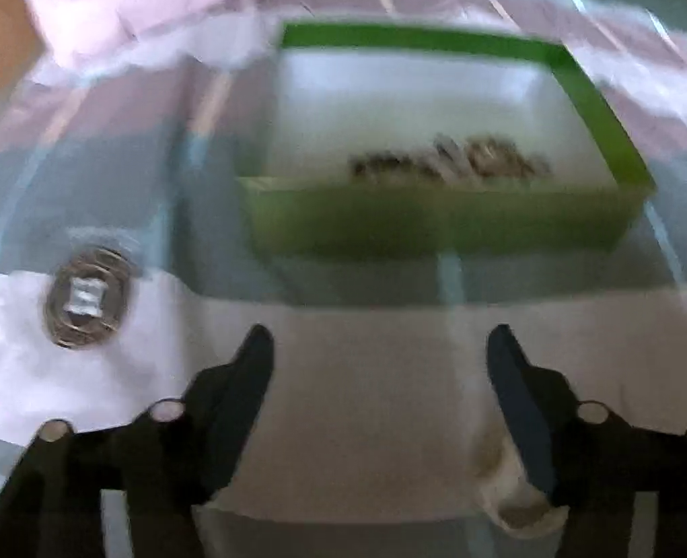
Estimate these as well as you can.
Question: Identify the one closer to the camera: pixel x=73, y=101 or pixel x=648, y=58.
Answer: Pixel x=73, y=101

Question: How much farther off is pixel x=665, y=146 than pixel x=144, y=256 in centimetres? No need to be exact.
Answer: 6 cm

Question: Which has the lower depth value, pixel x=541, y=299 or pixel x=357, y=31?
Answer: Pixel x=541, y=299

Question: Please compute the straight-line distance between pixel x=357, y=31 and pixel x=144, y=256. (Unit: centimetres) No need to be exact.
Answer: 26 cm

